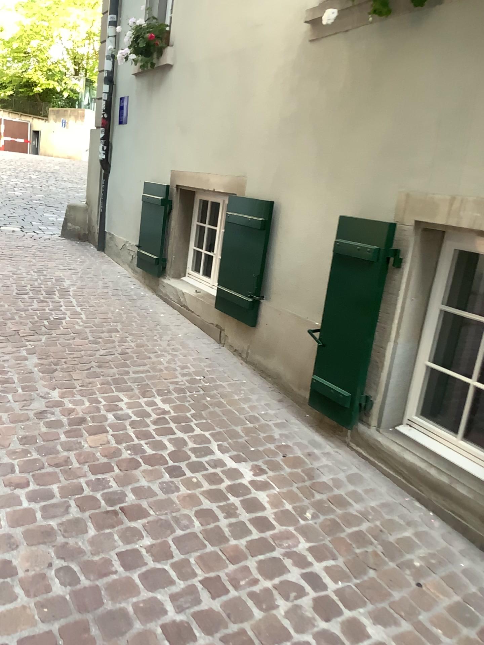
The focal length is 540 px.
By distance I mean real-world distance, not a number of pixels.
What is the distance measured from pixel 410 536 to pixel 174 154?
149 inches

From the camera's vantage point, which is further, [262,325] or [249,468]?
[262,325]

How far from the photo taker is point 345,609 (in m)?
1.72

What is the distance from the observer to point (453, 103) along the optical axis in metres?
2.23

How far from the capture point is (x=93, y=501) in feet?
6.62

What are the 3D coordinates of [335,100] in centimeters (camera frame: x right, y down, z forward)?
(51, -116, 289)

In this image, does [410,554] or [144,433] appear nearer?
[410,554]

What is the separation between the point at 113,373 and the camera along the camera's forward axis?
125 inches

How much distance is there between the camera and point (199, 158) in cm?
440

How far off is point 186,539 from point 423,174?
5.95 feet

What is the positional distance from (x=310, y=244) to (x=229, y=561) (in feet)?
6.07

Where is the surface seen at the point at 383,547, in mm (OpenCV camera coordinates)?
(544, 887, 2057)

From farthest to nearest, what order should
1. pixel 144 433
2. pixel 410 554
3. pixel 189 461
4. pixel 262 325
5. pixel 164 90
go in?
pixel 164 90, pixel 262 325, pixel 144 433, pixel 189 461, pixel 410 554

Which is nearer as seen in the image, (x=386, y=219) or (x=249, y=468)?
(x=249, y=468)

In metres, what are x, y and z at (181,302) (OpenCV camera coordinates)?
(-0.50, -0.11, 4.55)

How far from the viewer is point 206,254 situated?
4.62 m

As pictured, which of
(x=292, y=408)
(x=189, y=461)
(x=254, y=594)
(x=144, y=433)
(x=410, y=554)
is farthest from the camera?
(x=292, y=408)

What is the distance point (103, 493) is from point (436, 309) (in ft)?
5.67

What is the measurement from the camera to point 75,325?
388 cm

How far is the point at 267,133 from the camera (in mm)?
3498

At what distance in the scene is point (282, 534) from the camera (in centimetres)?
204

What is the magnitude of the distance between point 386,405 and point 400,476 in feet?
1.19

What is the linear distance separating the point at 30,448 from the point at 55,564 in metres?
0.70
